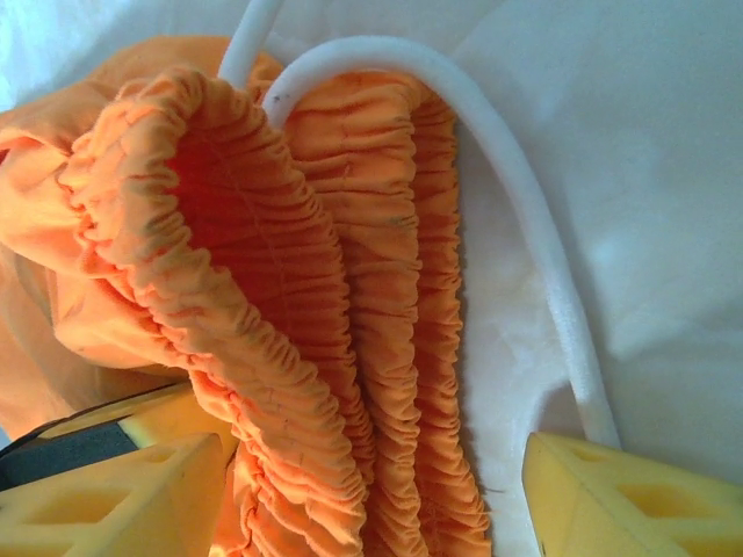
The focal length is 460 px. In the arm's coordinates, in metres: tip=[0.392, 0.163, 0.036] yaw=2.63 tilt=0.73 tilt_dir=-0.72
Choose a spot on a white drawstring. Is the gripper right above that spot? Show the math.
White drawstring: pixel (339, 57)
Where the gripper would land: (374, 455)
Offset right in the picture ≈ -0.014 m
Offset up in the picture ≈ 0.076 m
Picture right, in the arm's axes = (cos(yaw), sin(yaw)) = (cos(2.63), sin(2.63)) = (-0.872, 0.490)
Picture up, in the arm's axes = (-sin(yaw), cos(yaw)) = (-0.490, -0.872)
Move = offset right · picture right + offset up · picture up = -0.014 · (-0.872, 0.490) + 0.076 · (-0.490, -0.872) = (-0.025, -0.073) m
New position = tip + move = (0.392, 0.163) + (-0.025, -0.073) = (0.367, 0.090) m
Length of the move = √((-0.025)² + (-0.073)²) = 0.077 m
Lined up (within 0.02 m)? 0.077 ≥ 0.02, so no
